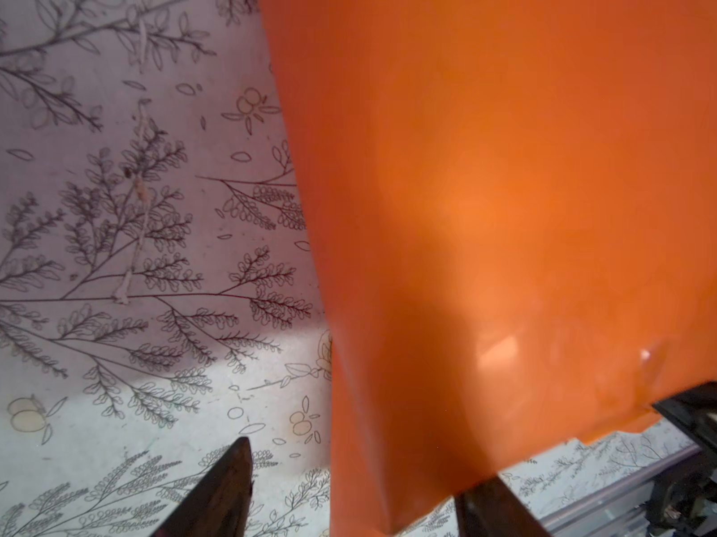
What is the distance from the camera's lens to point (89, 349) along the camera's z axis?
103mm

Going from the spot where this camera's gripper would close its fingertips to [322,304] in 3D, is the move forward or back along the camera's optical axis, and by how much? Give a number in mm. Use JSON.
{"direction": "forward", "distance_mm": 33}

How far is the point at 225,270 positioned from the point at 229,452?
5.7 centimetres

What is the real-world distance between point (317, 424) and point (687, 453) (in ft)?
1.22

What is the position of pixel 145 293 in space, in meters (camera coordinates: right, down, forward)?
(-0.075, 0.008, 0.105)

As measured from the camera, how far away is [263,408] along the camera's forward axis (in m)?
0.13

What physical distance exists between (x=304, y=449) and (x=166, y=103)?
14.3 cm

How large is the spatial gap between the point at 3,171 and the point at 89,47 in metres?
0.04

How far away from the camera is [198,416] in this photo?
12.2cm

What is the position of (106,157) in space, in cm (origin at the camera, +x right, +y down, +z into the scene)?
(-7.8, -3.2, 9.3)

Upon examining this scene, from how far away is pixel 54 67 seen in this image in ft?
0.28

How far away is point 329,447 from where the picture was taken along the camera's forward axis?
14.7 centimetres

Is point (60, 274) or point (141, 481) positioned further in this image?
point (141, 481)

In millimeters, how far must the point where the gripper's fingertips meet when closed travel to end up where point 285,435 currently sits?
58

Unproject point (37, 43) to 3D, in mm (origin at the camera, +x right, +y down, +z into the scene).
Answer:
(-87, -57, 82)

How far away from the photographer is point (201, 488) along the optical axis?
7.0 centimetres

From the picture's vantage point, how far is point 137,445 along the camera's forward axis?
116mm

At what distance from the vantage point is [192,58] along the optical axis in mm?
94

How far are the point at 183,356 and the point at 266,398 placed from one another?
3.8 cm

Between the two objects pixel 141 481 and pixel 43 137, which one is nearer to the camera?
pixel 43 137

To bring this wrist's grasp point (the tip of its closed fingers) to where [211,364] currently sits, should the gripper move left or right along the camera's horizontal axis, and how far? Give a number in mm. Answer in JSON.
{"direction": "left", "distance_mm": 57}

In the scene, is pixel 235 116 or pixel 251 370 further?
pixel 251 370

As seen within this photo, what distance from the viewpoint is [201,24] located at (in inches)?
3.66

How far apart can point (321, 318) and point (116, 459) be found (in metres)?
0.10

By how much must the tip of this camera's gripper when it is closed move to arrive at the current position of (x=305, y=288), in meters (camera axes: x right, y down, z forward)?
(-0.021, -0.045, 0.030)
